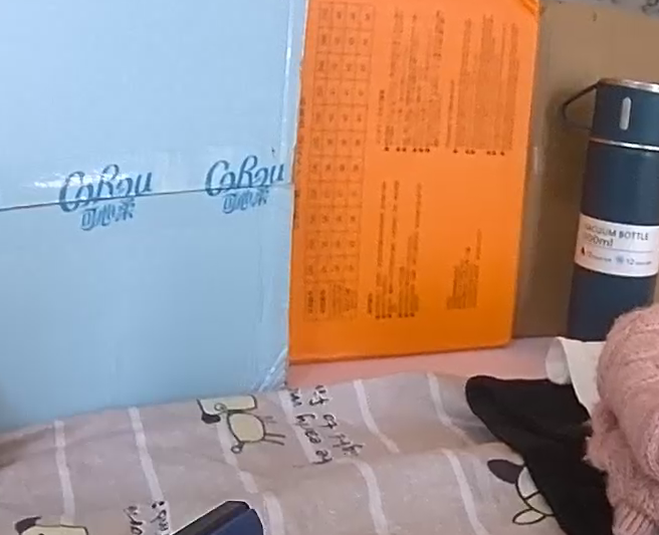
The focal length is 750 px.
[request] Between the surface at (x=92, y=390) and the surface at (x=38, y=46), which is further from where the shot was taken? Use a full sentence.
[reply] Of the surface at (x=38, y=46) and the surface at (x=92, y=390), the more remote from the camera is the surface at (x=92, y=390).
[request] Between the surface at (x=150, y=123) and the surface at (x=430, y=92), which is further from where the shot was taken? Use a full sentence.
[reply] Of the surface at (x=430, y=92) and the surface at (x=150, y=123), the more remote from the camera is the surface at (x=430, y=92).
[request] Between the surface at (x=212, y=300) and the surface at (x=283, y=493), which is further from where the shot was taken? Use a full sentence.
[reply] Of the surface at (x=283, y=493) and the surface at (x=212, y=300), the more remote from the camera is the surface at (x=212, y=300).
